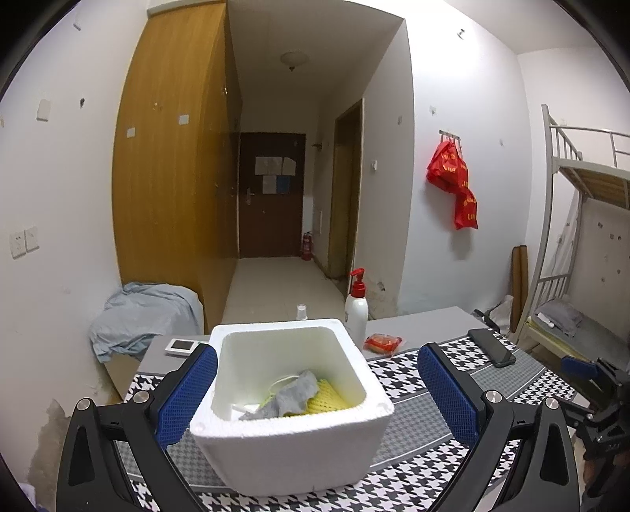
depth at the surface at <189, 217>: 4.0 ft
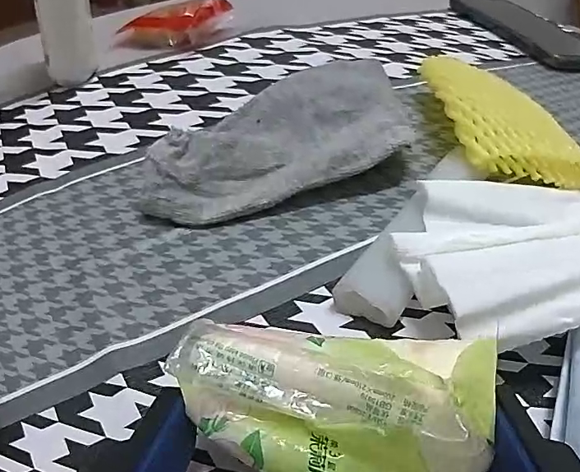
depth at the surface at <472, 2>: 1.4 ft
